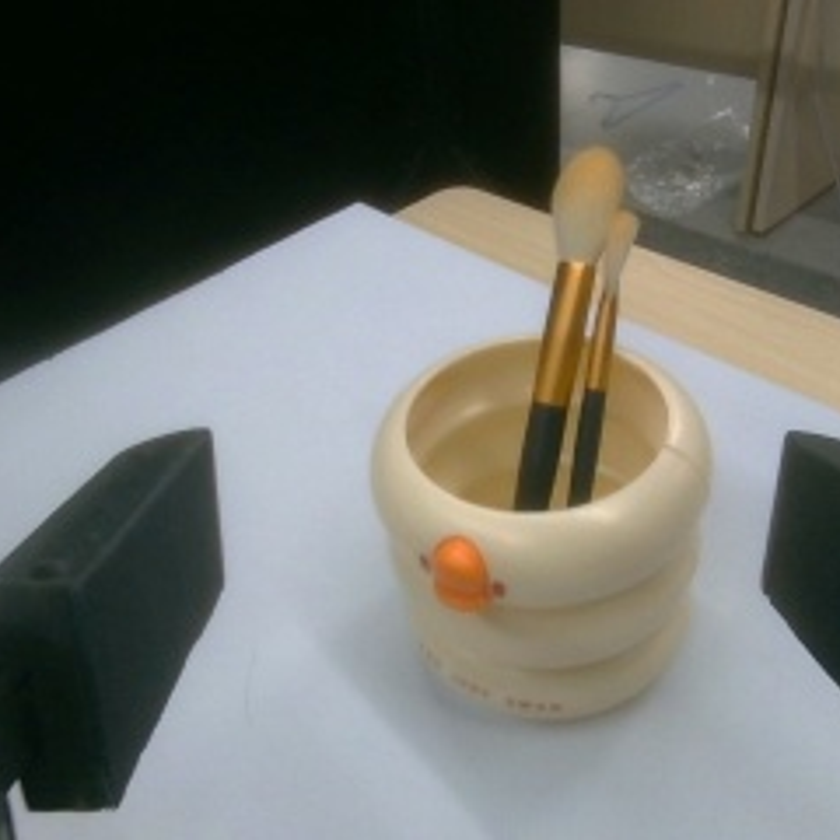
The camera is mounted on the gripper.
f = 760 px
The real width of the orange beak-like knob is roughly 0.015 meters.
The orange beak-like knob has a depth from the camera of 0.200 meters.
